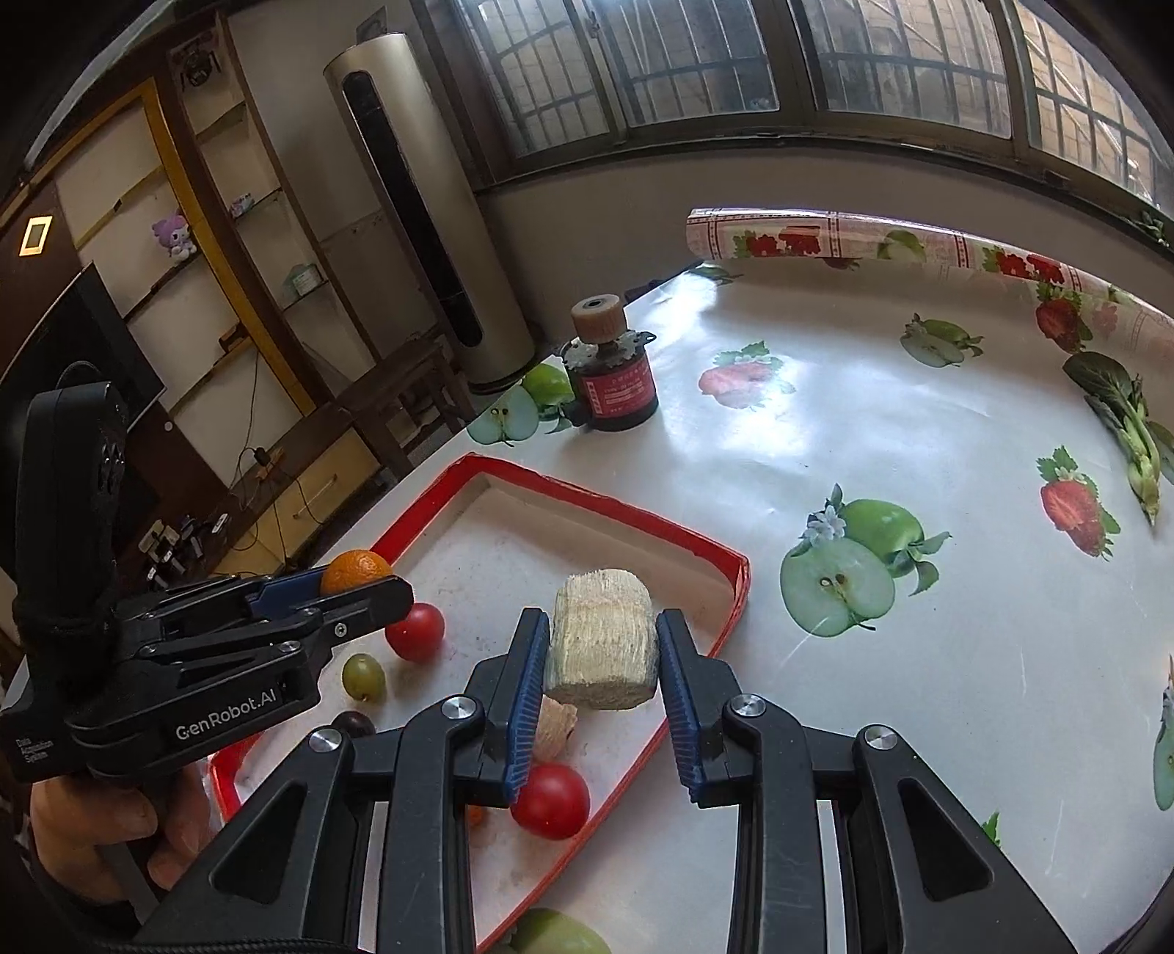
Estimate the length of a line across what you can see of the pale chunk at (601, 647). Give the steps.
Actual size ≈ 3.9 cm
Opposite edges: (599, 709), (604, 569)
Size in pixels = √((604 − 599)² + (709 − 569)²) = 140 px
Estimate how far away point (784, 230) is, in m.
0.341
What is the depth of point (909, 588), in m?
0.181
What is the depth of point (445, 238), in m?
1.467
